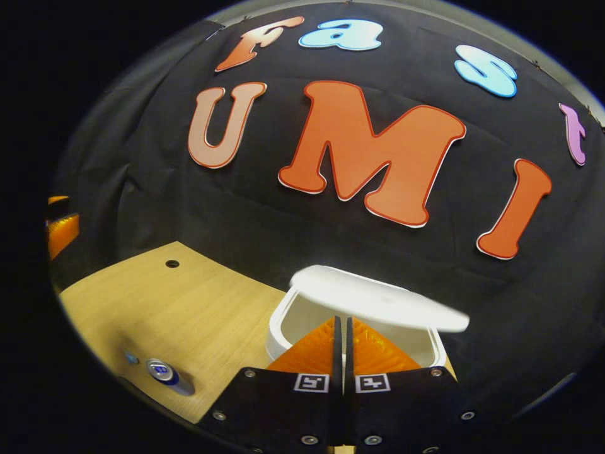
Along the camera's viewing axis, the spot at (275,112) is 41.1 cm out.
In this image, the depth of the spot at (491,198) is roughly 30.2 cm.
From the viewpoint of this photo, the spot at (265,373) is 6.5 cm away.
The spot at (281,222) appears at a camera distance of 51.9 cm.
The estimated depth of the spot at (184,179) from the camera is 61.3 cm.
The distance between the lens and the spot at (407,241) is 42.5 cm.
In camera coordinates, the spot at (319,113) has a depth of 37.7 cm.
